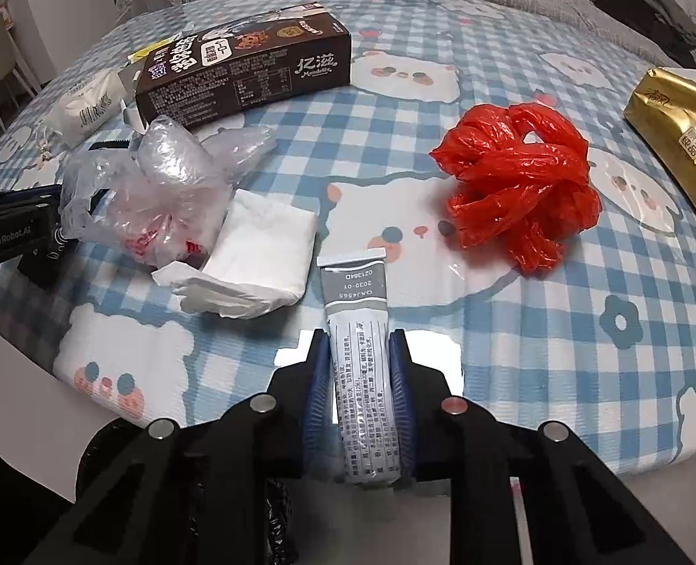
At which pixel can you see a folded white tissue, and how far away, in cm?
(261, 253), 13.5 cm

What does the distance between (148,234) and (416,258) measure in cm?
12.0

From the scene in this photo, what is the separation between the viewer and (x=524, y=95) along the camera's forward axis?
0.215 m

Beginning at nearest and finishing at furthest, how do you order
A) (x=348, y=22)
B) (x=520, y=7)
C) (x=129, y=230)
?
(x=129, y=230) → (x=348, y=22) → (x=520, y=7)

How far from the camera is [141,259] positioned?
135 millimetres

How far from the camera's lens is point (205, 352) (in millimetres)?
131

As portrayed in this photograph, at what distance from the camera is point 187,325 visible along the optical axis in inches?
5.40

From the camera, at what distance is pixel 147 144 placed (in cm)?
11.3

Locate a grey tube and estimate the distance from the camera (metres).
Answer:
(356, 297), 0.132 metres

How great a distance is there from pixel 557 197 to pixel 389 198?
0.083 meters

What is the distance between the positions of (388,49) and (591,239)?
0.234 meters

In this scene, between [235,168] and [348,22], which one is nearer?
[235,168]

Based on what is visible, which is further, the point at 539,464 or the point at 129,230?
the point at 129,230

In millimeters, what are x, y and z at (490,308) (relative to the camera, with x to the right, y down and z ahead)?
(62, 12, 136)

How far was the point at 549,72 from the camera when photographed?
242 millimetres

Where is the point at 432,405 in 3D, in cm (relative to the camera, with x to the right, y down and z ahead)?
(2.1, 3.2, 8.0)

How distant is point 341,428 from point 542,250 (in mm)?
112

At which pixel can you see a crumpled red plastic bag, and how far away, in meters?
[517,177], 0.113 meters

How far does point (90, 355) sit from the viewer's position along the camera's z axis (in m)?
0.129

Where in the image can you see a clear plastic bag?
(158, 188)

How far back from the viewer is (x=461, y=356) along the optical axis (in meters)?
0.128
